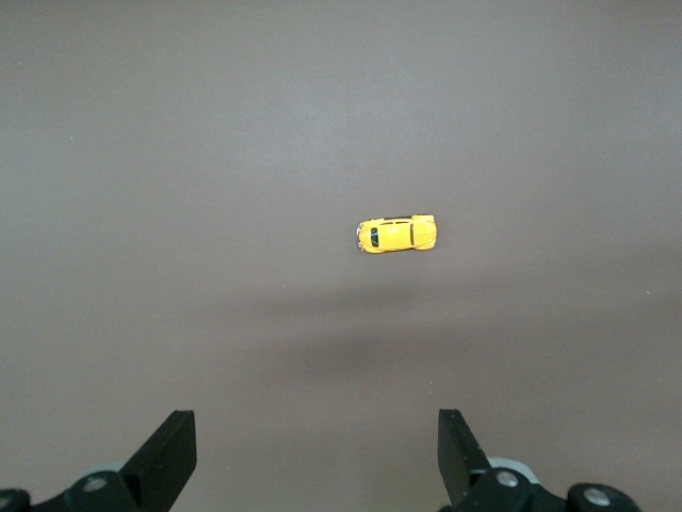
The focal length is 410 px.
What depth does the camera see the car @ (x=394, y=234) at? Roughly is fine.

56 centimeters

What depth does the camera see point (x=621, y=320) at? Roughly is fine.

60 centimeters

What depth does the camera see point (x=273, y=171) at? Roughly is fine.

57 centimeters

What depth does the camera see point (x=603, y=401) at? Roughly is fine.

62 centimeters

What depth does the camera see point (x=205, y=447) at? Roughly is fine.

64 centimeters

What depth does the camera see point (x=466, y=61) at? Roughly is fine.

55 centimeters

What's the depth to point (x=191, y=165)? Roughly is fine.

57 centimeters

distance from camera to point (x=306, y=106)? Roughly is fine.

56 centimeters

